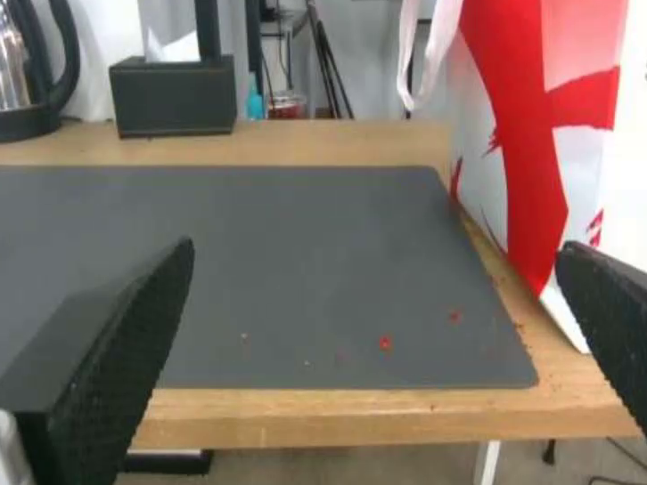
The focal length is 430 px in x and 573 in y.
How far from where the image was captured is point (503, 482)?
4.047 ft

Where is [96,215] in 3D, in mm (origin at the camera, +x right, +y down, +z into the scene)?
(-269, -24, 521)

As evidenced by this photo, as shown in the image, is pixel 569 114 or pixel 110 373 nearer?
pixel 110 373

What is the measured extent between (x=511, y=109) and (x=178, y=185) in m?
0.44

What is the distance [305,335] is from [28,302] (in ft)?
0.80

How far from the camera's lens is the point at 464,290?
0.38 m

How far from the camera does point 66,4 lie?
2.555 feet

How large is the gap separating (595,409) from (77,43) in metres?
0.89

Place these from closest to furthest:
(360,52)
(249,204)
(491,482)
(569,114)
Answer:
(569,114) < (249,204) < (491,482) < (360,52)

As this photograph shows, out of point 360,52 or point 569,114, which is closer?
point 569,114

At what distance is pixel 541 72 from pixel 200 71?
2.029 ft

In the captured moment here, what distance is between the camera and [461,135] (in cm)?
42.0

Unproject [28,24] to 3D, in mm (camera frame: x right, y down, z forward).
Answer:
(-510, -283, 759)

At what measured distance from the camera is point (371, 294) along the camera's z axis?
0.38 m

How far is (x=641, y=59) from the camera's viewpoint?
0.26 m

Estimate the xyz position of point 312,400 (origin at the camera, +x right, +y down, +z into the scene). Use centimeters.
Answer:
(-0.7, 7.8, 28.4)

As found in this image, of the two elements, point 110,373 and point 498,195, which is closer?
point 110,373

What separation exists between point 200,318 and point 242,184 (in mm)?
269

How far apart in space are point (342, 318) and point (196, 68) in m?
0.56

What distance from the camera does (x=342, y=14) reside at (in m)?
3.04

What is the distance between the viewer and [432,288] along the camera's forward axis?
0.39 metres

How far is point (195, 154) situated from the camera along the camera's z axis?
0.72 meters

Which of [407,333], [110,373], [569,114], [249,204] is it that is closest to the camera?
[110,373]
